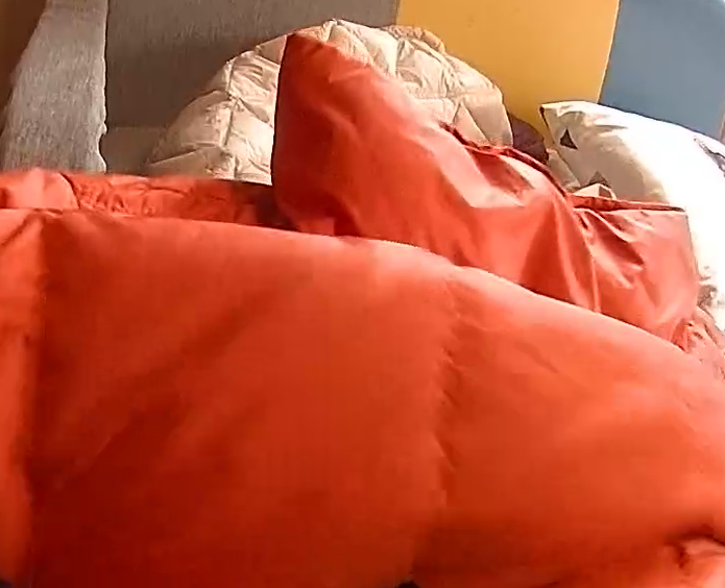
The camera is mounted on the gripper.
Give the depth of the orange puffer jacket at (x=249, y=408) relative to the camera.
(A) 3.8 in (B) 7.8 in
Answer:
(A)
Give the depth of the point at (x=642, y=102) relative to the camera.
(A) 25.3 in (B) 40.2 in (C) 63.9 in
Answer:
(B)
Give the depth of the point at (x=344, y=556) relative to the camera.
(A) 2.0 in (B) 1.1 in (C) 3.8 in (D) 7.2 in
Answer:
(C)
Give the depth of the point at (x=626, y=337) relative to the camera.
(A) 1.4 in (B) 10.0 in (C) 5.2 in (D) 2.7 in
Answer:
(C)
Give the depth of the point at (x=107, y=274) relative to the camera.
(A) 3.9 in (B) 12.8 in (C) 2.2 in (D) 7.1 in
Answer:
(A)
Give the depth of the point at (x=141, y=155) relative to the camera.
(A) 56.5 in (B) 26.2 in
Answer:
(B)
